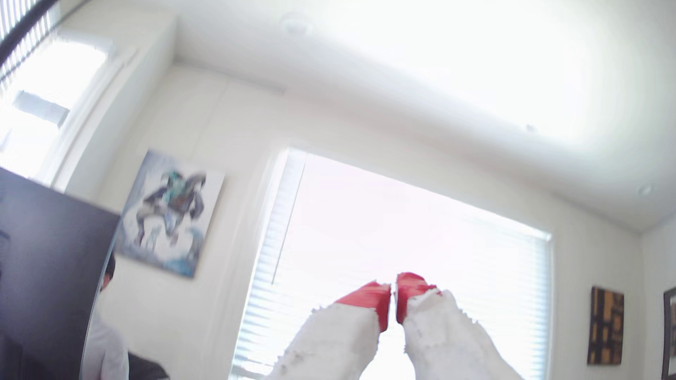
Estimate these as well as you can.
**I need the actual distance from the spot at pixel x=268, y=176 to the spot at pixel x=248, y=318, not the on-screen one. In m, please. Tell me briefly.**
~0.48 m

**For the spot at pixel x=158, y=280 and the spot at pixel x=268, y=176, which is farther from the camera? Tell me briefly.**
The spot at pixel x=268, y=176 lies farther out.

**Range to the spot at pixel x=244, y=235 in m? Tell me briefly.**
About 1.28 m.

**Could you work out the distance between the spot at pixel x=214, y=158 and the spot at pixel x=262, y=191 in m? Tell me briefly.**
About 0.20 m, straight-line.

**1 m: is the spot at pixel x=214, y=158 farther than that from the camera? Answer yes or no.**
yes

